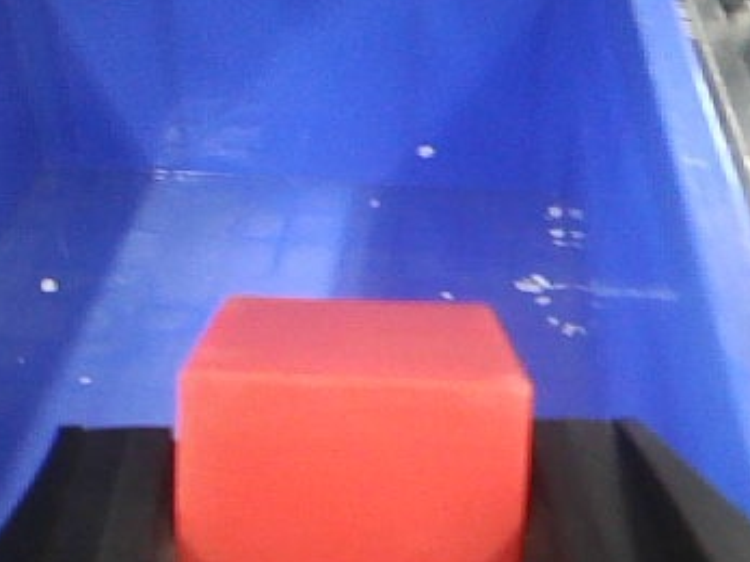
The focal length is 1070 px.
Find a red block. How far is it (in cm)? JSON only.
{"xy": [353, 431], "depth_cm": 10.3}
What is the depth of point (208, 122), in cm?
60.2
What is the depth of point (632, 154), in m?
0.42
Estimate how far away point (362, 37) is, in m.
0.56
